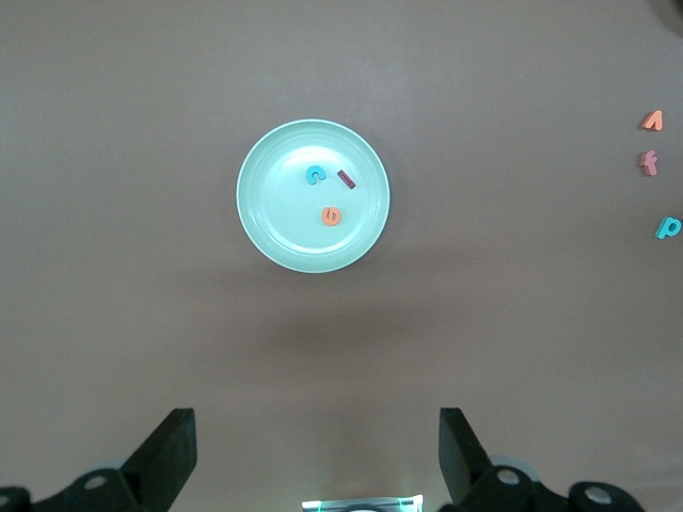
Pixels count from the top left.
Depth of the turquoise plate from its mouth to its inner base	16mm
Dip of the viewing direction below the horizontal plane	78°
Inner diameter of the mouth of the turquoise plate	185mm
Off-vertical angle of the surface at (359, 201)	85°
